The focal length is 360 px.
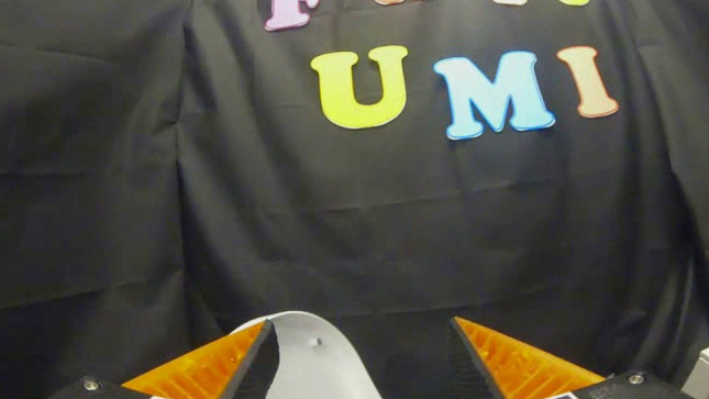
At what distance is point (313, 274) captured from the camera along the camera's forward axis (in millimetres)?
1086

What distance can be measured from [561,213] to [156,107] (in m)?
1.404

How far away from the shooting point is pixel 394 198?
106.9 cm

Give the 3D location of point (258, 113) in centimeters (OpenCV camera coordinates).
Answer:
(-32.7, -32.9, 116.0)

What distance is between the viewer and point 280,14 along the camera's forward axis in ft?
4.083

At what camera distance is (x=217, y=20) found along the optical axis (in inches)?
48.94

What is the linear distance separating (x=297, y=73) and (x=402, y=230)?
709mm

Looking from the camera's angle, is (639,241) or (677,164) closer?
(677,164)

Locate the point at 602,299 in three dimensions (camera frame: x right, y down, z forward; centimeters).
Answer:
(80.5, 39.6, 93.7)

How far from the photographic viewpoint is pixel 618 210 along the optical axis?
952 mm

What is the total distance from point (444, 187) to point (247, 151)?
25.18 inches

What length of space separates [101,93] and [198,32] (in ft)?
1.780

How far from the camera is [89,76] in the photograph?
841 mm

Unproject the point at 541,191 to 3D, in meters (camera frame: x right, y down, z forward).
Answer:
(0.569, -0.019, 0.998)

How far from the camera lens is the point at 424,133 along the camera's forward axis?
1.081 m

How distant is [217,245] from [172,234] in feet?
0.547

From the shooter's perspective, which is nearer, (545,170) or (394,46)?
(545,170)

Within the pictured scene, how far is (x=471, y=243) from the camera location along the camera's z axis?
1.017 metres

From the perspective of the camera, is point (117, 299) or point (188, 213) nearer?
point (117, 299)

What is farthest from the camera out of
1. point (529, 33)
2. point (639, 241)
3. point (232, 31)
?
point (232, 31)

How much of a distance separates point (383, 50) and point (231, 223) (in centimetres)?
84.5

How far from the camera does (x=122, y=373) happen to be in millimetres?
764

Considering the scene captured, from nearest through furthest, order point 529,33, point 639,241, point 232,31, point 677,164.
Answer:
point 677,164, point 639,241, point 529,33, point 232,31
